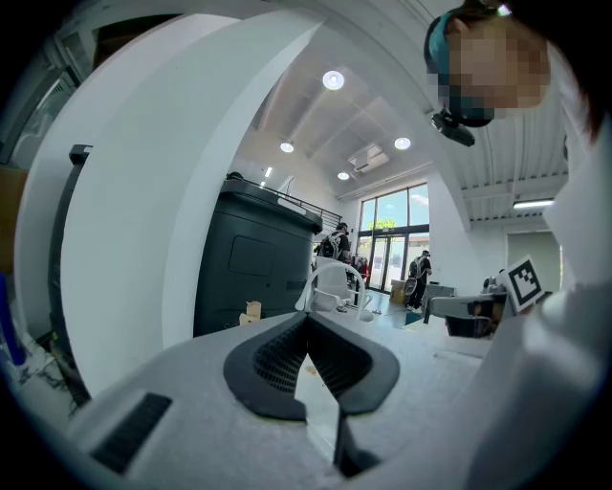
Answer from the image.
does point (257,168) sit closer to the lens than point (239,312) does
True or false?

false

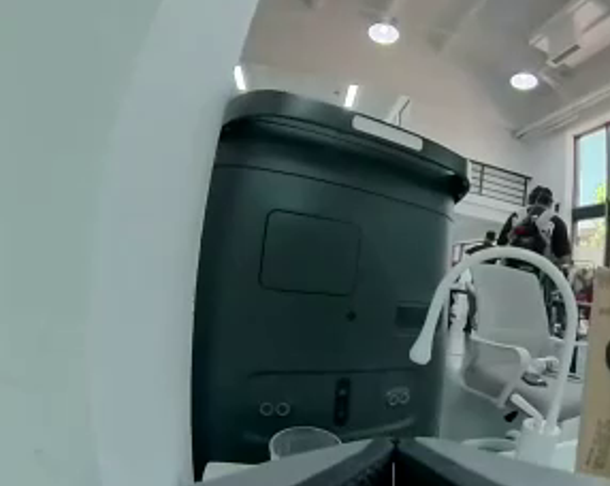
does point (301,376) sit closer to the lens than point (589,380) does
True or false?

false

